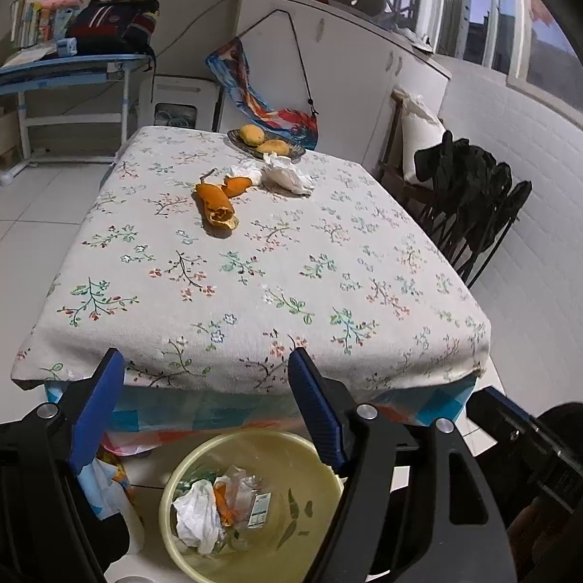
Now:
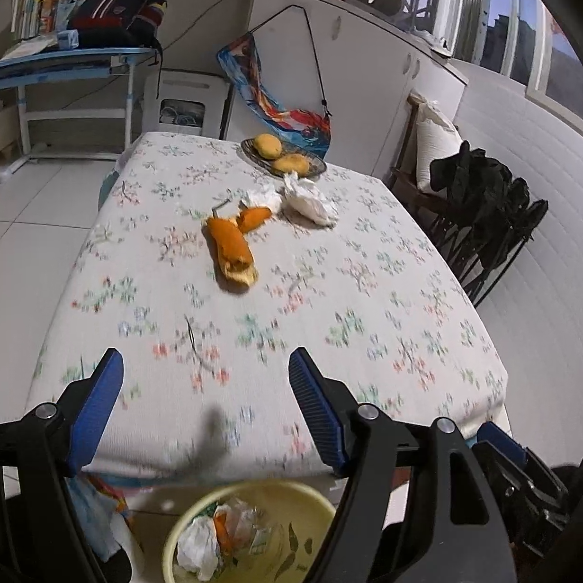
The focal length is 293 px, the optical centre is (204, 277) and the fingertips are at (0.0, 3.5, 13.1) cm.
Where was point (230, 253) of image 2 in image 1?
[214, 205]
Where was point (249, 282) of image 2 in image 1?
[231, 227]
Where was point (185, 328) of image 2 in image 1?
[177, 259]
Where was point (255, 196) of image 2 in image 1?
[238, 170]
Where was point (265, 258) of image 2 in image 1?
[246, 215]
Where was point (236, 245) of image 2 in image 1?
[220, 200]
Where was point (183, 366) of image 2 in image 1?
[176, 283]
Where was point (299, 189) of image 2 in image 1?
[275, 162]
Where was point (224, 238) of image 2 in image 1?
[210, 196]
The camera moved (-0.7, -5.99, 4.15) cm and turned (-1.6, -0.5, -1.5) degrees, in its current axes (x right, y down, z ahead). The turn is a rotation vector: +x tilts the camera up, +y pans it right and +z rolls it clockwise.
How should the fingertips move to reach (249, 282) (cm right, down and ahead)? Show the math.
Match in image 1: (231, 227)
Lens distortion: small
With the camera's turn undone = (231, 227) rotated by (1.6, 0.5, 1.5) degrees = (235, 219)
Disparity in y = 219 - 282 = -63 px
Pixels from centre = 219 - 277 = -58 px
Depth = (focal length * move down - pixels from centre * move ahead) / disparity = (293 * (-5.99) - (-58) * 4.15) / (-63) = (-1755.07 - (-240.7)) / (-63) = -1514.37 / (-63) = 24.0 cm
Right of the camera = (x - centre x) * depth / focal length = (249 - 204) * 24.0 / 293 = 3.7 cm
Down from the camera = (y - centre y) * depth / focal length = (282 - 277) * 24.0 / 293 = 0.4 cm
Offset = (right, down, depth) - fingertips = (3.7, 0.4, 24.0) - (0.0, 3.5, 13.1) = (3.7, -3.1, 10.9) cm
Would closing now pinch that exact spot? no
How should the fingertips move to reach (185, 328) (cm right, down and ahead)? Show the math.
Match in image 1: (177, 259)
Lens distortion: small
With the camera's turn undone = (177, 259) rotated by (1.6, 0.5, 1.5) degrees = (180, 250)
Disparity in y = 250 - 328 = -78 px
Pixels from centre = 250 - 277 = -27 px
Depth = (focal length * move down - pixels from centre * move ahead) / disparity = (293 * (-5.99) - (-27) * 4.15) / (-78) = (-1755.07 - (-112.05)) / (-78) = -1643.02 / (-78) = 21.1 cm
Right of the camera = (x - centre x) * depth / focal length = (185 - 204) * 21.1 / 293 = -1.4 cm
Down from the camera = (y - centre y) * depth / focal length = (328 - 277) * 21.1 / 293 = 3.7 cm
Offset = (right, down, depth) - fingertips = (-1.4, 3.7, 21.1) - (0.0, 3.5, 13.1) = (-1.4, 0.2, 8.0) cm
Would closing now pinch that exact spot? no
